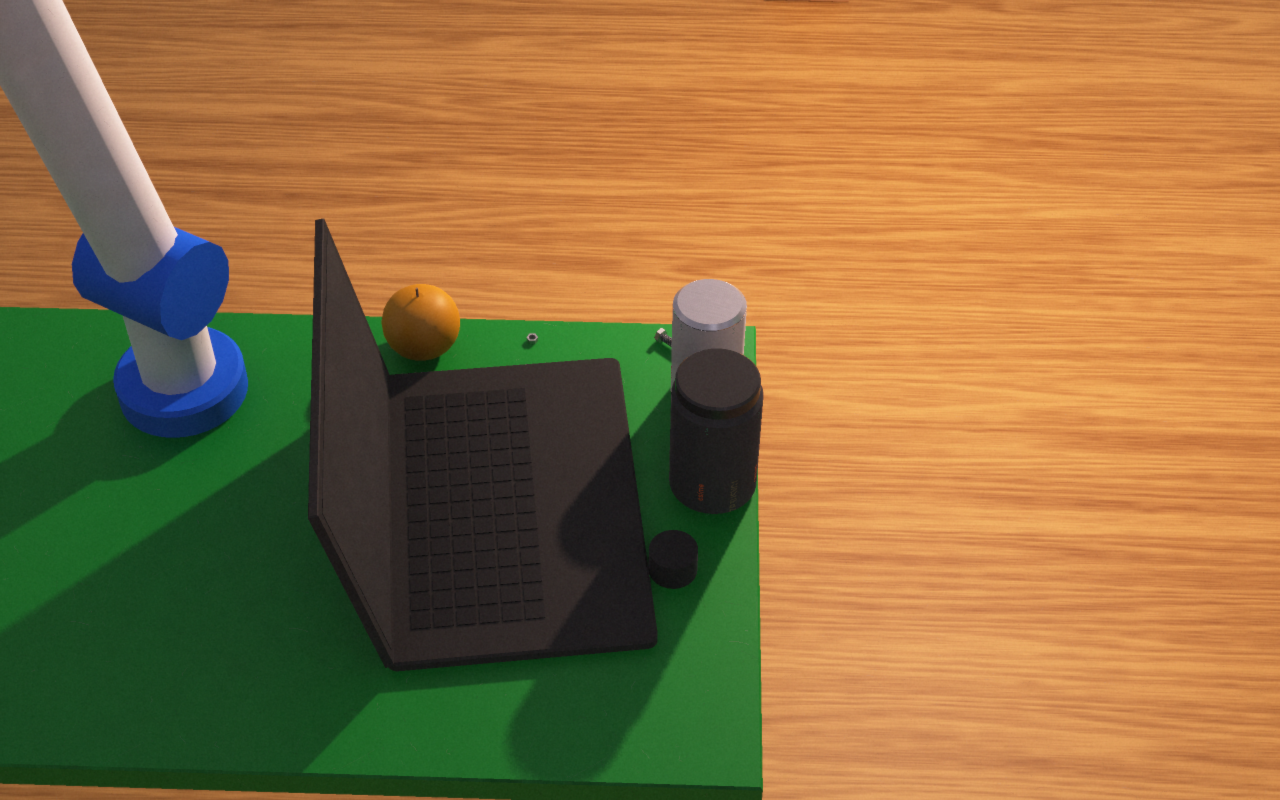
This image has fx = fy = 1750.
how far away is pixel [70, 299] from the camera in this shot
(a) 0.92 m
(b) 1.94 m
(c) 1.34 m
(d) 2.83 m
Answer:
(d) 2.83 m
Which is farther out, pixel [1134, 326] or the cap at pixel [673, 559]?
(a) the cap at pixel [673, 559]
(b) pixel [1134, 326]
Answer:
(b) pixel [1134, 326]
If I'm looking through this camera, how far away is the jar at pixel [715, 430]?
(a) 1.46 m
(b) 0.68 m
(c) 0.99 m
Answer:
(a) 1.46 m
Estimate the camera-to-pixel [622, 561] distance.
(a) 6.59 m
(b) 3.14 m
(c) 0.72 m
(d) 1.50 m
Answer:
(d) 1.50 m
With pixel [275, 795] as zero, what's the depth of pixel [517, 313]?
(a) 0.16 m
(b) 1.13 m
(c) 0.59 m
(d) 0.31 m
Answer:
(c) 0.59 m
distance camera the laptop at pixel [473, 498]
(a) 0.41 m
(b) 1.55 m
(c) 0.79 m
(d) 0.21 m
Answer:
(b) 1.55 m
